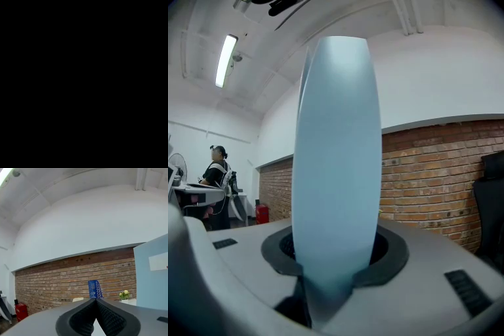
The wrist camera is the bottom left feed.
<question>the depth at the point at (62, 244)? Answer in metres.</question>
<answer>1.076 metres.</answer>
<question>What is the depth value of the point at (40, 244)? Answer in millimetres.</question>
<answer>1310 millimetres.</answer>
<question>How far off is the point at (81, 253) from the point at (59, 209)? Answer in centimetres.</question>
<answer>124.3 centimetres.</answer>
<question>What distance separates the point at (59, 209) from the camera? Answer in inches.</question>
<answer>58.9 inches.</answer>
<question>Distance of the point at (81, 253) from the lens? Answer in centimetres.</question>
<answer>94.2 centimetres.</answer>
